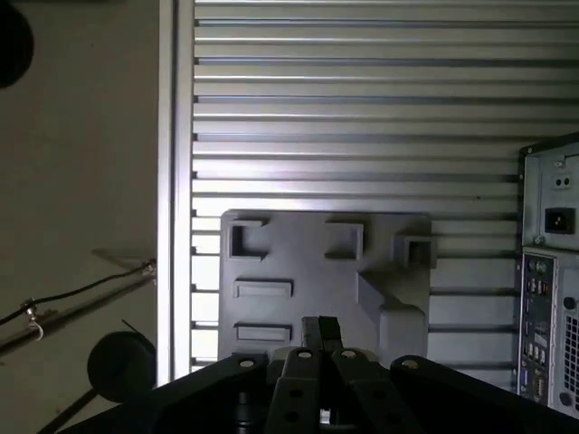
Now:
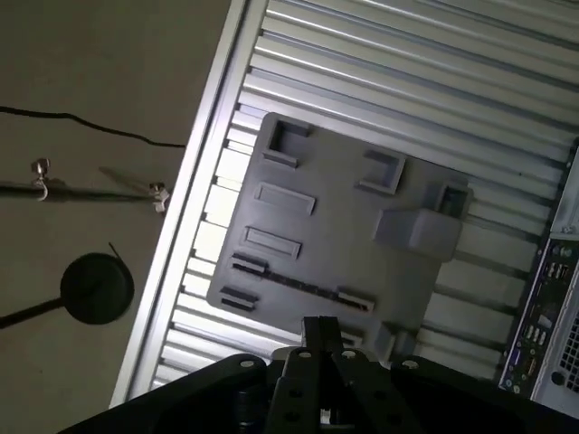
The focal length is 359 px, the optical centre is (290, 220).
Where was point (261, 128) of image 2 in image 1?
[221, 228]
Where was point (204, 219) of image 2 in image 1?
[193, 327]
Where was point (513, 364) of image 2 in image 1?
[524, 384]
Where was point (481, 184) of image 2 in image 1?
[444, 218]
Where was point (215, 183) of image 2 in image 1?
[194, 290]
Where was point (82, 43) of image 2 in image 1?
[41, 139]
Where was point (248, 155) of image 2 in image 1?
[216, 255]
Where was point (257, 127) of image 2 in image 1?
[217, 227]
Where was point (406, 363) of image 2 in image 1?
on the gripper
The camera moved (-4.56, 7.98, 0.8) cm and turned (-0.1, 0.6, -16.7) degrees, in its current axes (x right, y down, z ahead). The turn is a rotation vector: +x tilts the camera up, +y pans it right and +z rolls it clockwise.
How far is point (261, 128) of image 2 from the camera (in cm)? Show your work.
In image 1: (221, 228)
Lens distortion: small
Corrected for the turn = (221, 228) rotated by (0.1, -0.6, 16.7) degrees = (218, 207)
Disparity in y = 207 - 128 = 79 px
Pixels from centre = 207 - 220 = -13 px
Depth = (focal length × move down - pixels from centre × move ahead) / disparity = (359 × 7.98 - (-13) × 0.8) / 79 = (2864.82 - (-10.4)) / 79 = 2875.22 / 79 = 36.4 cm
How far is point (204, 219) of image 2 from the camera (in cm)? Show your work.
In image 1: (193, 327)
Lens distortion: small
Corrected for the turn = (193, 327) rotated by (0.1, -0.6, 16.7) degrees = (162, 294)
Disparity in y = 294 - 219 = 75 px
Pixels from centre = 294 - 220 = 74 px
Depth = (focal length × move down - pixels from centre × move ahead) / disparity = (359 × 7.98 - 74 × 0.8) / 75 = (2864.82 - 59.2) / 75 = 2805.62 / 75 = 37.4 cm
